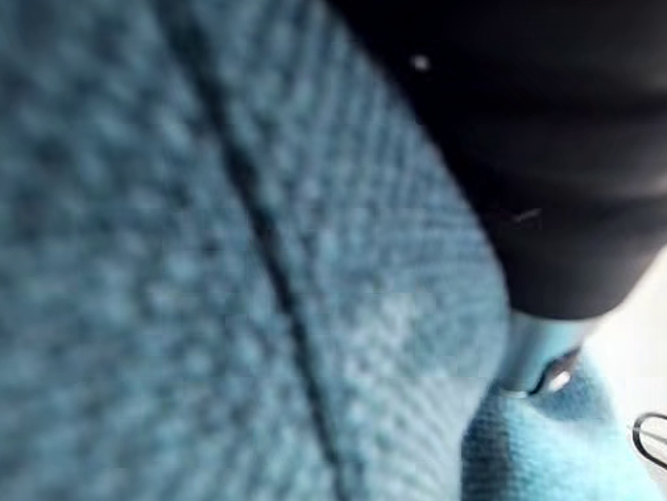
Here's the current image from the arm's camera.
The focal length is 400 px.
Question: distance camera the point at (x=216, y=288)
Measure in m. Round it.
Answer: 0.03 m, roughly.

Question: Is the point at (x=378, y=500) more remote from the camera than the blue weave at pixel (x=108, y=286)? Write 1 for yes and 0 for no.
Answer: 1

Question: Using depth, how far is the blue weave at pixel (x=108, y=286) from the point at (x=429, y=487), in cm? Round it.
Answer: I get 5 cm.

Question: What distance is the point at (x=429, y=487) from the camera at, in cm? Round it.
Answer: Its depth is about 6 cm.

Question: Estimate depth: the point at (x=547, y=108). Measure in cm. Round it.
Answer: It's 9 cm away.

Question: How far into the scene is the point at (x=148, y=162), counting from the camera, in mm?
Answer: I'd say 32 mm.

